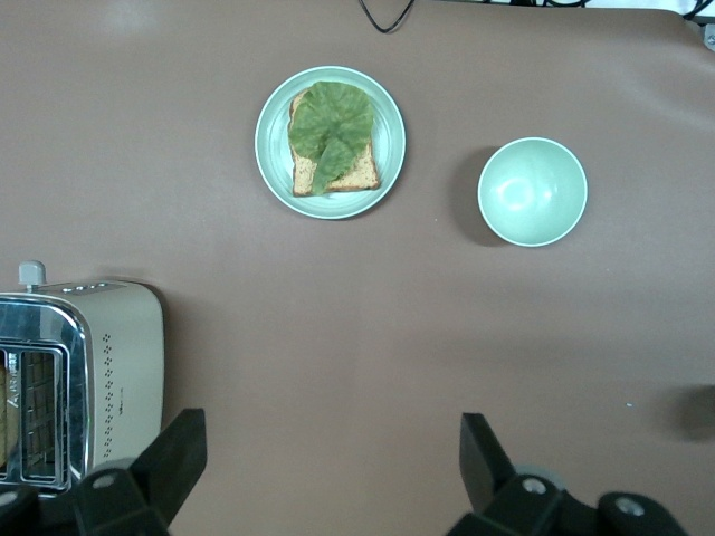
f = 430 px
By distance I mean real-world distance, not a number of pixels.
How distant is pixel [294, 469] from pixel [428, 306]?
12.1 inches
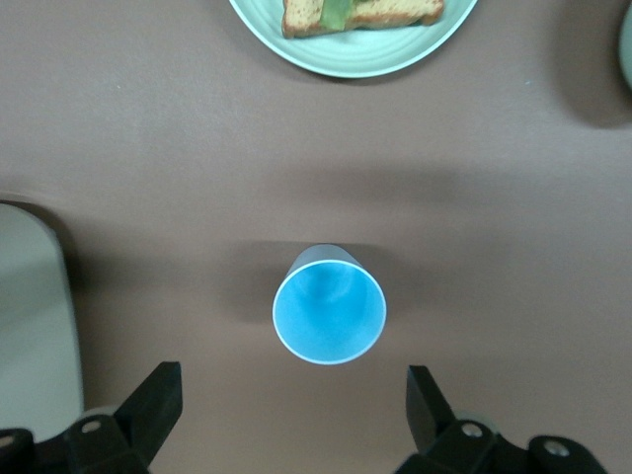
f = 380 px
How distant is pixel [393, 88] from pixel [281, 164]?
4.2 inches
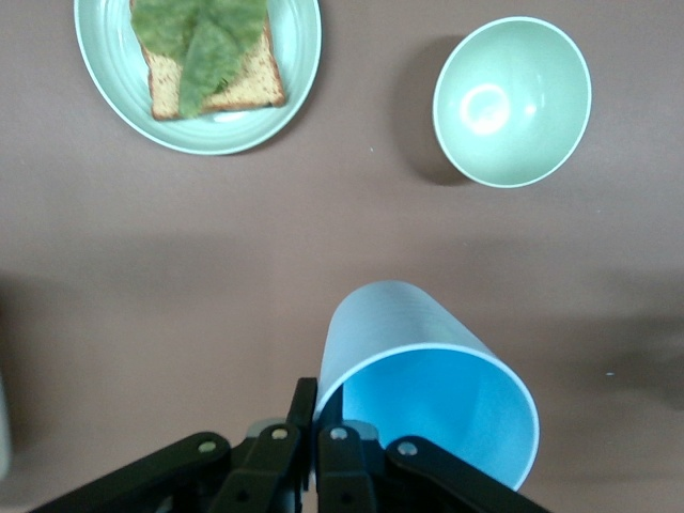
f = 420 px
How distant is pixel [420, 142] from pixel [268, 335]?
9.7 inches
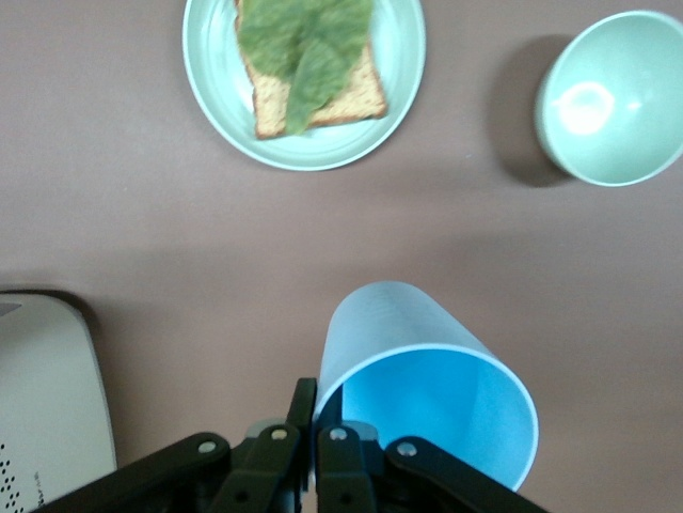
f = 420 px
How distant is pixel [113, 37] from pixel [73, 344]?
10.7 inches
